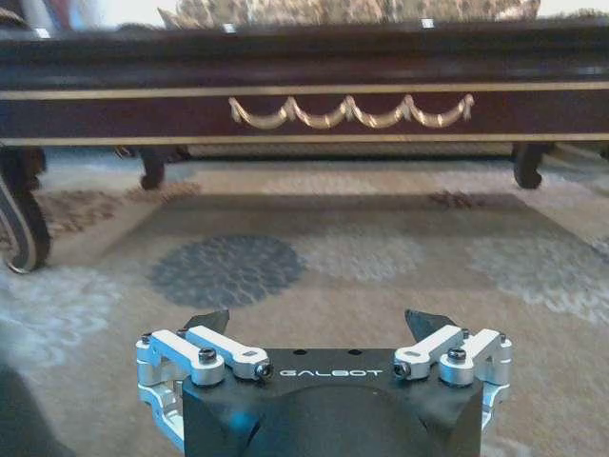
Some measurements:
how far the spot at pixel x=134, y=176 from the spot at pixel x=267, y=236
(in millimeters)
The spot at pixel x=134, y=176 and the spot at pixel x=267, y=236 sit about 983 millimeters from each other.
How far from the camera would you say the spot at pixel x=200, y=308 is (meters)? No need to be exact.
In this image, the depth of the spot at pixel x=200, y=308 is roughly 0.76 meters.
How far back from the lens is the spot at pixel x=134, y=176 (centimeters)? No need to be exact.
The z-distance from the camera to the spot at pixel x=134, y=176 is 174 centimeters.
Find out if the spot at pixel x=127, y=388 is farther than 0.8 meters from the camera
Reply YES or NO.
NO
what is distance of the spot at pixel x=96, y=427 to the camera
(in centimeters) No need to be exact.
Along the camera's viewing axis, the spot at pixel x=96, y=427 is 50 centimeters out.
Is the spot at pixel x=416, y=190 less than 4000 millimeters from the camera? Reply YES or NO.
YES
